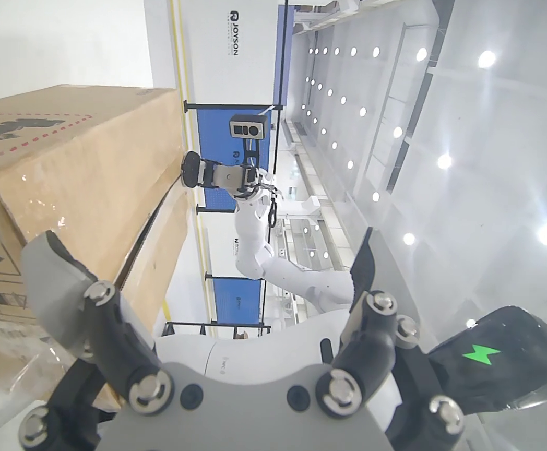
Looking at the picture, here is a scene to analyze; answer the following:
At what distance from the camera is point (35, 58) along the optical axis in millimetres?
248

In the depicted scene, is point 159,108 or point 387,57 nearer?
point 159,108

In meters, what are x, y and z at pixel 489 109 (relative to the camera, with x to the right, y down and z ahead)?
(3.083, -1.648, 3.623)

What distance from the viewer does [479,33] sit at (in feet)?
11.82

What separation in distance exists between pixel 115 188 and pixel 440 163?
5.21m

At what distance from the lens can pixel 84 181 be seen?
13.7 cm

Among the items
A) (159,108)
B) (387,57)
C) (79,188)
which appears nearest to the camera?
(79,188)

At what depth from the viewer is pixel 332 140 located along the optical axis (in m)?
7.09

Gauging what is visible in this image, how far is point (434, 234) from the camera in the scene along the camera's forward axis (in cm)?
453.1

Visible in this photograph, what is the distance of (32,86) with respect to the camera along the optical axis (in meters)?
0.25

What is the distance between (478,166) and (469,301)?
203.5 cm

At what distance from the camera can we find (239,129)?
1.439ft

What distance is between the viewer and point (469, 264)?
400.8cm

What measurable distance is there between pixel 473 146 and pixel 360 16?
4.08m

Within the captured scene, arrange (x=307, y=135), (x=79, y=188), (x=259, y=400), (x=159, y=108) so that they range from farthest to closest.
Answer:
(x=307, y=135), (x=159, y=108), (x=79, y=188), (x=259, y=400)

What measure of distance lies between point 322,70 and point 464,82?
151.82 inches

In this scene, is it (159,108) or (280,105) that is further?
(280,105)

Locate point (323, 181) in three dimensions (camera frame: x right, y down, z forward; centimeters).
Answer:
(139.2, -121.3, 710.9)

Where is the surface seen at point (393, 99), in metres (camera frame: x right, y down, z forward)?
(2.456, -2.560, 5.210)

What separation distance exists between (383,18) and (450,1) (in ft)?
4.86

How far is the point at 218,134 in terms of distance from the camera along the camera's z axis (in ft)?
9.93

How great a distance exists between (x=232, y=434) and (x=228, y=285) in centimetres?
410.6

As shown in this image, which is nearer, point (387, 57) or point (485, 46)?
point (485, 46)
